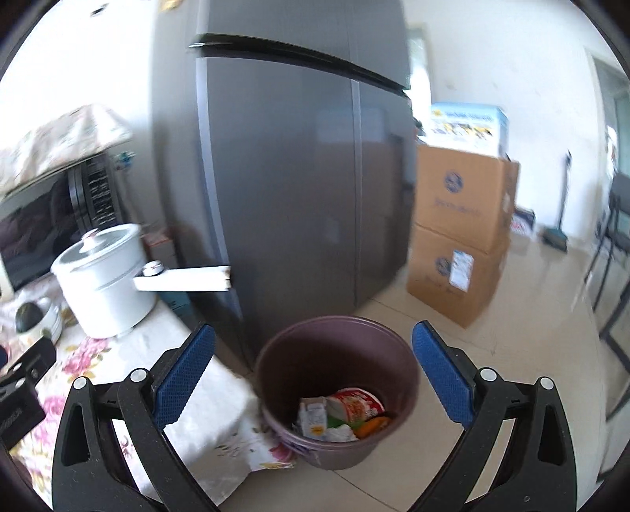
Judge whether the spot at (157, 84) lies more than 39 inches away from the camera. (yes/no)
No
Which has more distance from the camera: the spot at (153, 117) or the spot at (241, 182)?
The spot at (153, 117)
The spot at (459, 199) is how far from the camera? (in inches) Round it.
27 inches
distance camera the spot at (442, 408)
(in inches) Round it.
20 inches
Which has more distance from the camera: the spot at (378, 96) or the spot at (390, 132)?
The spot at (390, 132)
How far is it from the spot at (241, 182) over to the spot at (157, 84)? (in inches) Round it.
22 inches
